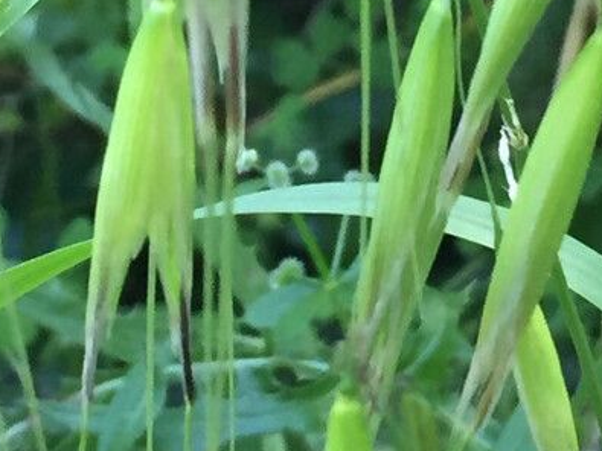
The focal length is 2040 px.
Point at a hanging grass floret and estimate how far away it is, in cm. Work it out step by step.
Pixel: (147, 186)
Endpoints: (86, 399), (165, 0)
Apparent size = sqrt((165 - 86)**2 + (399 - 0)**2) = 407 px
Actual size ~ 2.4 cm
Depth = focal length * actual size / apparent size = 2040 * 2.4 / 407 = 12.0 cm
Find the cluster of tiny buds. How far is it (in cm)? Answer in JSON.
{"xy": [278, 166], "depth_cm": 17.3}
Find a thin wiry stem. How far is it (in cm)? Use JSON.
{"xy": [150, 416], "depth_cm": 12.0}
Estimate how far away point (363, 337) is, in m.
0.12
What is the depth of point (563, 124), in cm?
12.5
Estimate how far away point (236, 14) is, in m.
0.11
